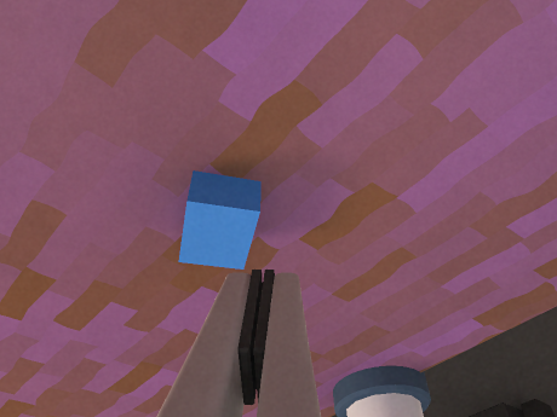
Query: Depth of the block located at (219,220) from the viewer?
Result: about 9.4 inches
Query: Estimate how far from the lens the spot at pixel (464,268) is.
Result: about 12.2 inches
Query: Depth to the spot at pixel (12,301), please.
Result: about 12.8 inches
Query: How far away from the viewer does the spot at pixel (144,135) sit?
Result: about 9.0 inches
